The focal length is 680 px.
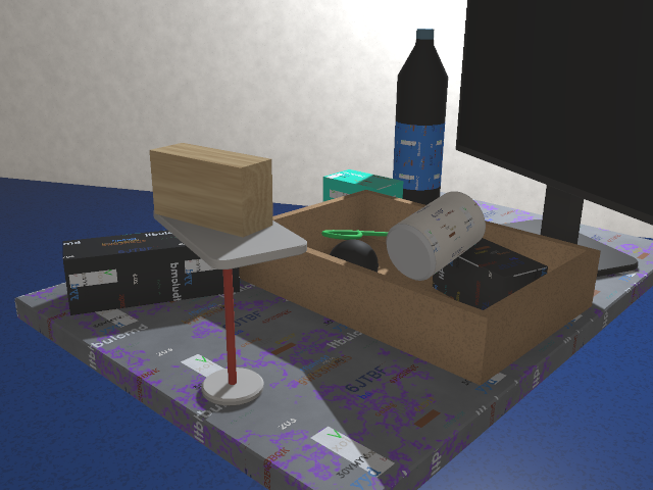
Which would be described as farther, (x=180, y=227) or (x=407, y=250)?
(x=407, y=250)

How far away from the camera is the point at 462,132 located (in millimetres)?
1205

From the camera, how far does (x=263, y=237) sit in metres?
0.576

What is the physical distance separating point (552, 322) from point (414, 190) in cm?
47.9

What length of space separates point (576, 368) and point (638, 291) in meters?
1.102

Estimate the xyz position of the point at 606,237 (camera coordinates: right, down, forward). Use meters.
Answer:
(0.455, -0.012, 1.097)

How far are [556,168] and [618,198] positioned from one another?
125mm

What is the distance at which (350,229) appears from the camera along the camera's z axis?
1.051 m

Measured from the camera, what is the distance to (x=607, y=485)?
1.488m

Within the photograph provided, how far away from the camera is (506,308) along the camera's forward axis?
2.220 ft

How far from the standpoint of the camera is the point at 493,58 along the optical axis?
109.7 centimetres

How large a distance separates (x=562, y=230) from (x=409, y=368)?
0.427 meters

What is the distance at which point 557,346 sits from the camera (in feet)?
2.475

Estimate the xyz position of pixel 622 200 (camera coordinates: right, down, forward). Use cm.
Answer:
(38.6, -5.8, 87.9)

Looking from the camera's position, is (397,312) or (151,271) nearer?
(397,312)

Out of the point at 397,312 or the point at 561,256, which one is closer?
the point at 397,312

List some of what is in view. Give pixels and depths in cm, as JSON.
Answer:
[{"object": "monitor", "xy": [612, 107], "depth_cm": 87.6}, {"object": "box", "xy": [136, 272], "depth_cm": 82.5}, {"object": "bottle", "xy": [420, 120], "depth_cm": 115.9}]

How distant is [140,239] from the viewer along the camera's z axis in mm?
859
